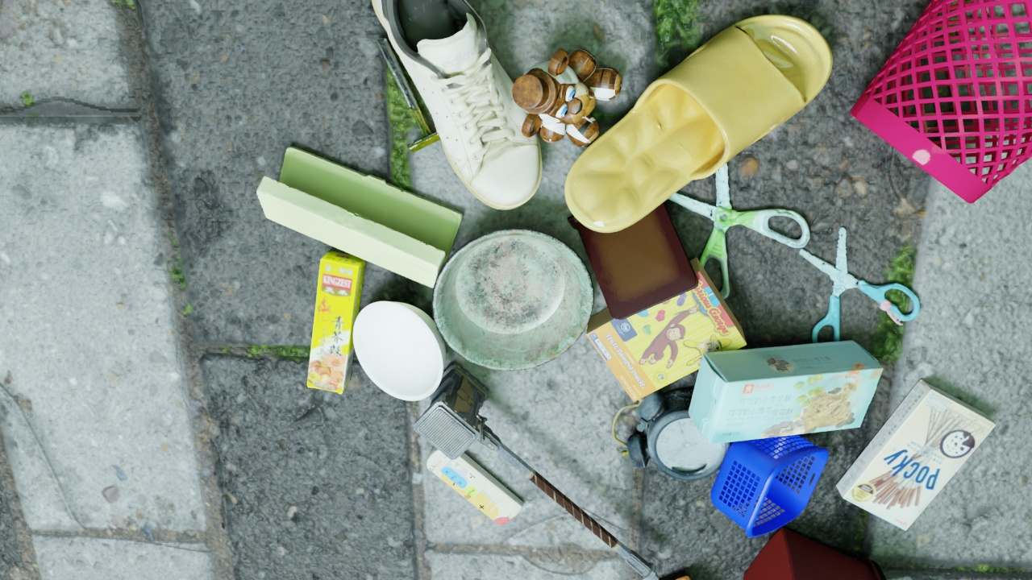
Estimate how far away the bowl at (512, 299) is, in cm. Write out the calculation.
Opposite edges: (432, 299), (593, 299)
Real span across the view ≈ 15.9 cm
Span in the image = 593 − 432 = 161 px
Focal length ≈ 740 px
Depth = focal length × real span ÷ span in the image = 740 × 15.9 ÷ 161 = 73.1 cm
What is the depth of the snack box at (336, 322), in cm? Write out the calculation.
Opposite edges: (343, 253), (325, 391)
Real span across the view ≈ 14.6 cm
Span in the image = √((343 − 325)² + (391 − 253)²) = 139 px
Depth = focal length × real span ÷ span in the image = 740 × 14.6 ÷ 139 = 77.7 cm
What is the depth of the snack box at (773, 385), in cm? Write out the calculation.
Opposite edges: (691, 398), (878, 381)
Real span across the view ≈ 18.3 cm
Span in the image = √((878 − 691)² + (398 − 381)²) = 188 px
Depth = focal length × real span ÷ span in the image = 740 × 18.3 ÷ 188 = 72.0 cm
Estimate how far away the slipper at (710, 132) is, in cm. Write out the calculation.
Opposite edges: (569, 210), (816, 30)
Real span across the view ≈ 26.8 cm
Span in the image = √((816 − 569)² + (210 − 30)²) = 306 px
Depth = focal length × real span ÷ span in the image = 740 × 26.8 ÷ 306 = 64.8 cm
